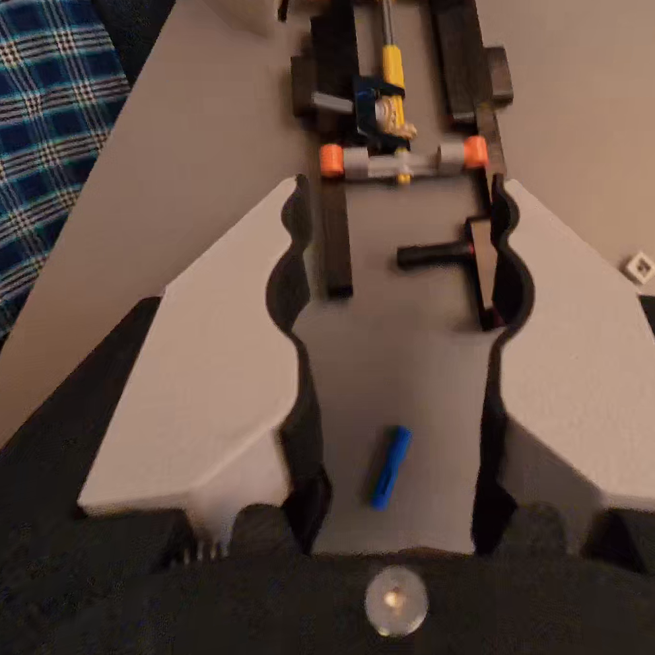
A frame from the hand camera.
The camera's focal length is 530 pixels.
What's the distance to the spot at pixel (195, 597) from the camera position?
2.3 inches
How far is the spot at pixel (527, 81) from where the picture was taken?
7.0 inches
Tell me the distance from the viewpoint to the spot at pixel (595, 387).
2.9 inches
